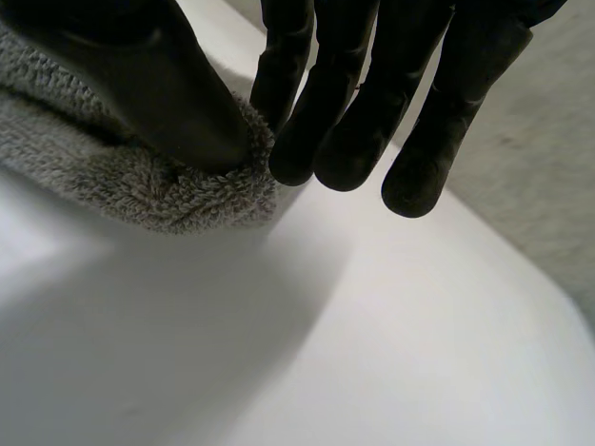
The point at (508,241): less than 30 cm from camera?
A. No
B. Yes
A
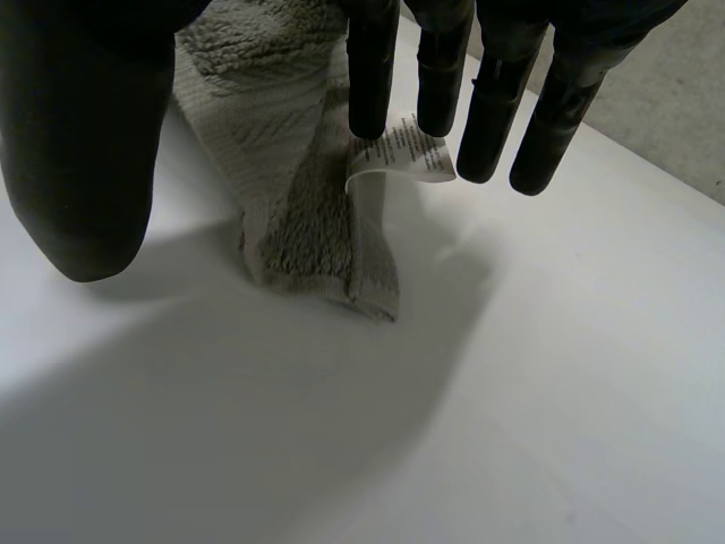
The point at (660,54): less than 20 cm from camera?
A. Yes
B. No
B
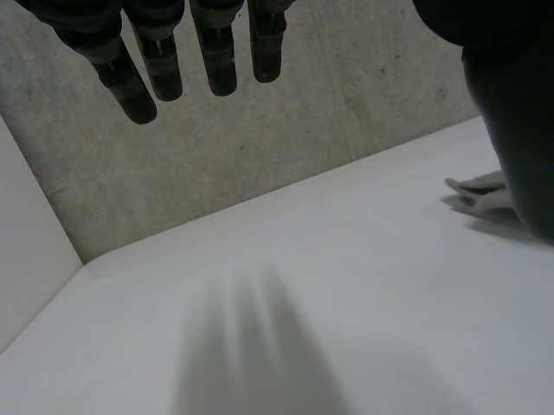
The point at (243,177): less than 30 cm from camera?
A. Yes
B. No
B
